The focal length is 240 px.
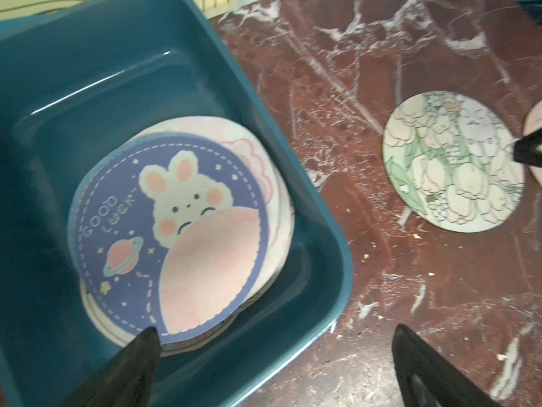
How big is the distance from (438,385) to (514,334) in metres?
0.29

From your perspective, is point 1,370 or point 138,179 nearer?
point 1,370

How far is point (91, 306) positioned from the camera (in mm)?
230

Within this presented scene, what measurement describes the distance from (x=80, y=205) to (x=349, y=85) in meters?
0.33

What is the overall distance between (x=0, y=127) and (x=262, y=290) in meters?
0.31

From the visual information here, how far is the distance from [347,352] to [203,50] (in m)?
0.34

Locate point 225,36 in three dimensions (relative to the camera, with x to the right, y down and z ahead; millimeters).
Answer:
(-61, -212, 319)

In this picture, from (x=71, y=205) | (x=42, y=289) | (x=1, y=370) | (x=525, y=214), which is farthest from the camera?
(x=525, y=214)

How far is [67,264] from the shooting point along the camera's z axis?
0.24 meters

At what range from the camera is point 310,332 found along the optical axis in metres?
0.17

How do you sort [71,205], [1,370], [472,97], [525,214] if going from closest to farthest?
[1,370], [71,205], [525,214], [472,97]

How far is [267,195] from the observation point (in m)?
0.23

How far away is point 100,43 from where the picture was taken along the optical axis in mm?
254

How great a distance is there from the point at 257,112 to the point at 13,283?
23.7 centimetres

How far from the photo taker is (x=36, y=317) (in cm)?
19.4

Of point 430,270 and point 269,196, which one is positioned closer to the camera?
point 269,196

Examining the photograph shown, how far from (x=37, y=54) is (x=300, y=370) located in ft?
1.28

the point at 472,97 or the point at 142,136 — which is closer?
the point at 142,136

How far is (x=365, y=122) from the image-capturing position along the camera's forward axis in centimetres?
30.1

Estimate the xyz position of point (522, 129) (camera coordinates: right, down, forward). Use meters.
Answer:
(0.341, -0.093, 0.311)

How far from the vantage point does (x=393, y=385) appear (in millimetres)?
234

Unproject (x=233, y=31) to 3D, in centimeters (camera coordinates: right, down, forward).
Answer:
(-5.1, -22.0, 32.2)

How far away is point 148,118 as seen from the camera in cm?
28.0
